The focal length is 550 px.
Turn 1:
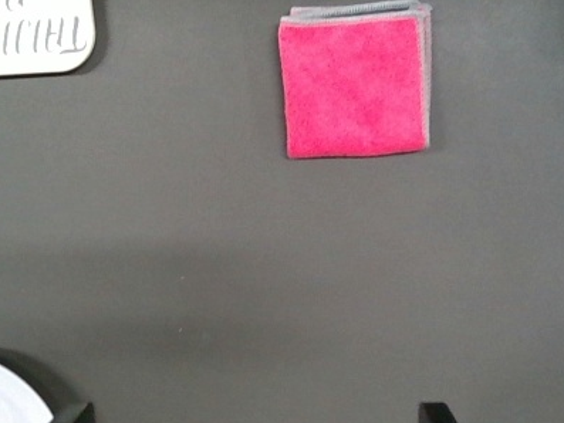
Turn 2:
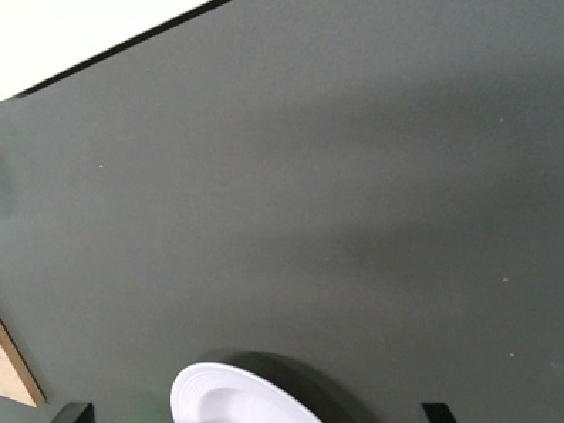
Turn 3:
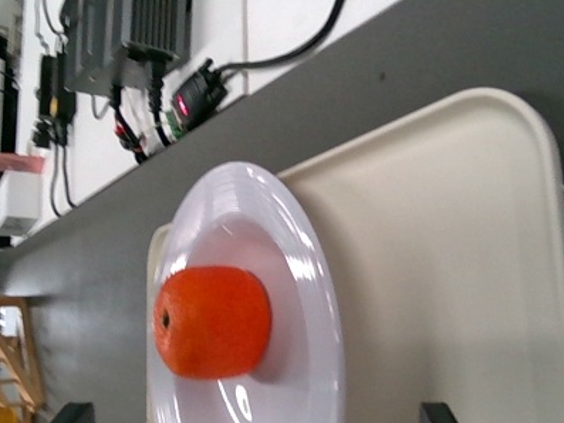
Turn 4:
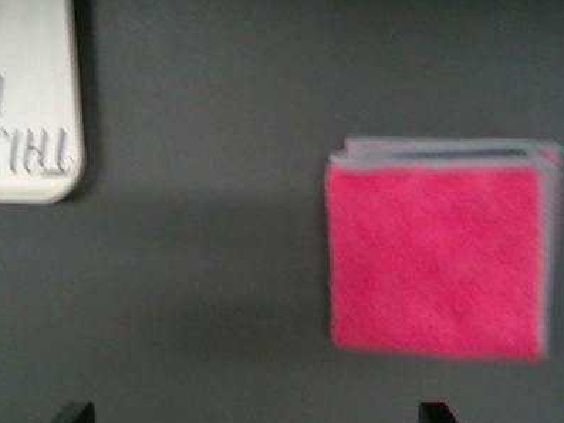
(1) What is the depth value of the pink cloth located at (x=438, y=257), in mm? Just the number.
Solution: 309
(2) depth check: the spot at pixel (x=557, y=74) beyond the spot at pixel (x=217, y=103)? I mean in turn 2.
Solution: No.
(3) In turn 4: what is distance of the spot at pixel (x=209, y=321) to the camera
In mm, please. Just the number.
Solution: 364
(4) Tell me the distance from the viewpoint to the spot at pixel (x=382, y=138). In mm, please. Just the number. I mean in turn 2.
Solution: 312
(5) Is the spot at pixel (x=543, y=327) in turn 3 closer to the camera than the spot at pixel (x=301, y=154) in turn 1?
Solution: Yes.
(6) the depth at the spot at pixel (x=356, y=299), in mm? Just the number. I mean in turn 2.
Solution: 379
